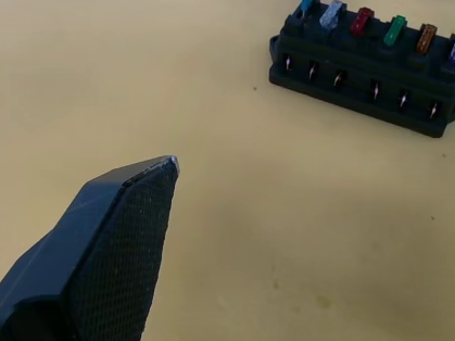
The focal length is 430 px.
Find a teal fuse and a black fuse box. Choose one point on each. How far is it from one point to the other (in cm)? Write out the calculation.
Teal fuse: pixel (397, 23), depth ≈ 20.9 cm
Black fuse box: pixel (395, 84), depth ≈ 21.0 cm
Offset in the image plane ≈ 2.9 cm
Depth offset = 21.0 - 20.9 = 0.1 cm
Distance = sqrt(offset in the image plane^2 + depth offset^2) = sqrt(2.9^2 + 0.1^2) = 2.9 cm
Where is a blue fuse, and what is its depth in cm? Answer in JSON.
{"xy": [330, 19], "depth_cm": 21.4}
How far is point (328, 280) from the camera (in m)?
0.155
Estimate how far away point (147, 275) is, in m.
0.082
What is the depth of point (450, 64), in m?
0.205
